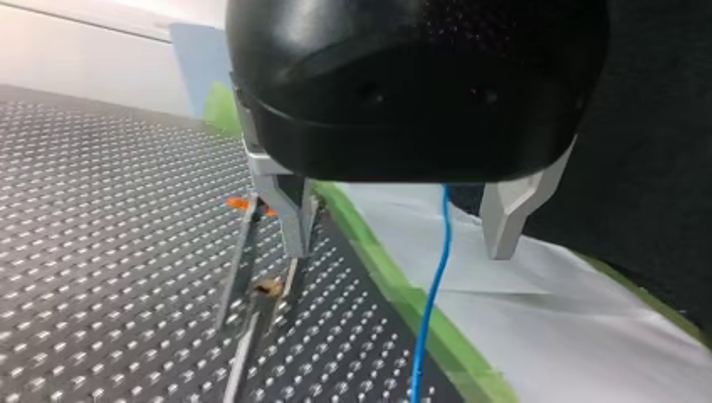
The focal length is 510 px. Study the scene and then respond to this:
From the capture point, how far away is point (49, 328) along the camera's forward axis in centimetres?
31.8

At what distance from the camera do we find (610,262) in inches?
31.20

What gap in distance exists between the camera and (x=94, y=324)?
33.3 centimetres

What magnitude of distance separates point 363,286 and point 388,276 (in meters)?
0.044

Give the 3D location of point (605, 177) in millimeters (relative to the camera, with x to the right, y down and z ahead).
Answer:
(364, -60, 766)

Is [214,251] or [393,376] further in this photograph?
[214,251]

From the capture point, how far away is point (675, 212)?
0.713 metres

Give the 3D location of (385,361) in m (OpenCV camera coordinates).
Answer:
(0.018, 0.110, 0.389)

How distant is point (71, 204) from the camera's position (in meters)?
0.457

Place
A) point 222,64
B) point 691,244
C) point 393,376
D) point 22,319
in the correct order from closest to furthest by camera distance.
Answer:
point 22,319 → point 393,376 → point 691,244 → point 222,64

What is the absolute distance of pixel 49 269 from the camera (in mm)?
367

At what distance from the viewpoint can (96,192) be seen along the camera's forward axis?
0.490 m

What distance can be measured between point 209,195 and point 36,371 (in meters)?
0.295

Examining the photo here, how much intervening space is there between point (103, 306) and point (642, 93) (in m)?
0.721

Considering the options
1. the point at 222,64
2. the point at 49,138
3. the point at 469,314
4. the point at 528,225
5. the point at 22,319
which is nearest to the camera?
the point at 22,319

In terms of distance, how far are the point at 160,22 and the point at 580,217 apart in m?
0.966

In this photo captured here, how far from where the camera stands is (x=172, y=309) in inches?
14.51

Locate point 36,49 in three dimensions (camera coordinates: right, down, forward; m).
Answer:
(-0.667, -0.344, 1.045)

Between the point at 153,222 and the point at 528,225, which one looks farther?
the point at 528,225

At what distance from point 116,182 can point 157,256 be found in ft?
0.466

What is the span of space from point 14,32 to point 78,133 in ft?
2.014

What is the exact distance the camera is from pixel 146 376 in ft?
1.012

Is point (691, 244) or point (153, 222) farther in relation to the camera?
point (691, 244)
